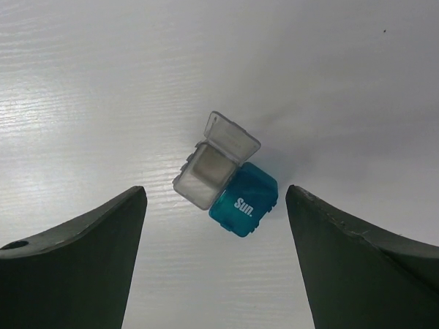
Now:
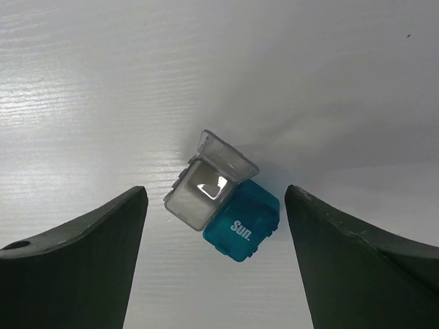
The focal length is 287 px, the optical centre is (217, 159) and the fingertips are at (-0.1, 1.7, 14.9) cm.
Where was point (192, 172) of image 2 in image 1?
[199, 156]
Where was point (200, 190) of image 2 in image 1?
[205, 174]
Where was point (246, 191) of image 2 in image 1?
[247, 170]
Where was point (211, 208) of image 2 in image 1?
[215, 191]
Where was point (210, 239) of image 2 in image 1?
[216, 217]
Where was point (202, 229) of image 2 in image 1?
[208, 208]
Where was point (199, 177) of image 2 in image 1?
[204, 162]
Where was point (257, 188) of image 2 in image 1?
[258, 170]
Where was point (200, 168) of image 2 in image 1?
[205, 152]
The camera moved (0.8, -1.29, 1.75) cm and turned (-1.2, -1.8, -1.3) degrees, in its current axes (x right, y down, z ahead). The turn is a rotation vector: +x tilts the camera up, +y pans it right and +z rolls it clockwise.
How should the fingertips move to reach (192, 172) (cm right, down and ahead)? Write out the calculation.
Same point in image 1: (199, 156)
Lens distortion: small
With the camera's turn undone = (199, 156) rotated by (1.2, 1.8, 1.3) degrees = (208, 150)
Parallax in y = 150 - 172 = -22 px
Pixels from centre = 150 - 159 = -9 px
Depth = (focal length * move down - pixels from centre * move ahead) / parallax = (287 * (-1.29) - (-9) * 1.75) / (-22) = (-370.23 - (-15.75)) / (-22) = -354.48 / (-22) = 16.1 cm
Right of the camera = (x - centre x) * depth / focal length = (192 - 217) * 16.1 / 287 = -1.4 cm
Down from the camera = (y - centre y) * depth / focal length = (172 - 159) * 16.1 / 287 = 0.7 cm
Offset = (right, down, depth) - fingertips = (-1.4, 0.7, 16.1) - (-0.1, 1.7, 14.9) = (-1.3, -1.0, 1.2) cm
Would closing now pinch that exact spot? maybe
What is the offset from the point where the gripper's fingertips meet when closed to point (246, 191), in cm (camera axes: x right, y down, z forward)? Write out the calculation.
Same point in image 1: (247, 170)
Lens distortion: small
With the camera's turn undone = (247, 170) rotated by (1.2, 1.8, 1.3) degrees = (256, 165)
Parallax in y = 165 - 191 = -26 px
Pixels from centre = 165 - 159 = 6 px
Depth = (focal length * move down - pixels from centre * move ahead) / parallax = (287 * (-1.29) - 6 * 1.75) / (-26) = (-370.23 - 10.5) / (-26) = -380.73 / (-26) = 14.6 cm
Right of the camera = (x - centre x) * depth / focal length = (246 - 217) * 14.6 / 287 = 1.5 cm
Down from the camera = (y - centre y) * depth / focal length = (191 - 159) * 14.6 / 287 = 1.6 cm
Offset = (right, down, depth) - fingertips = (1.5, 1.6, 14.6) - (-0.1, 1.7, 14.9) = (1.6, -0.1, -0.3) cm
Would closing now pinch that exact spot? yes
